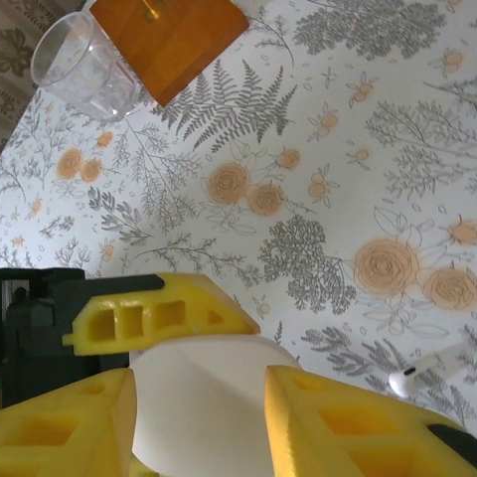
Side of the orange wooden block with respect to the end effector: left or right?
left

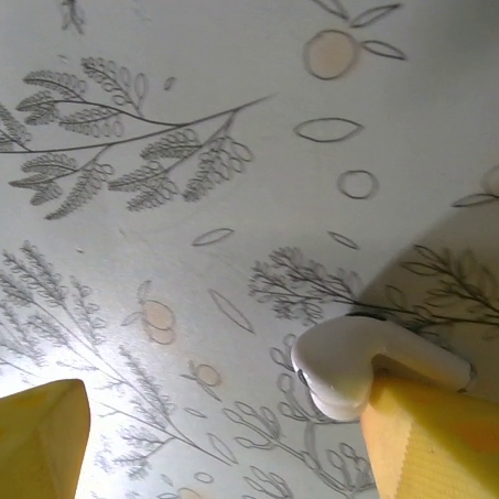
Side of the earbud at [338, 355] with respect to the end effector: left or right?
right

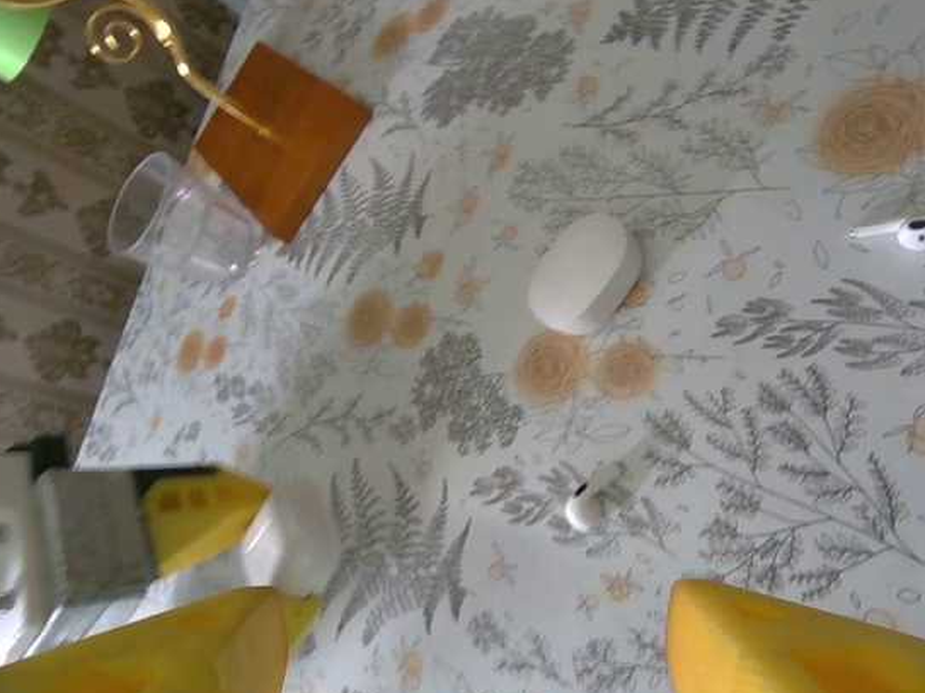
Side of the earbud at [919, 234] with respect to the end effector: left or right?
right

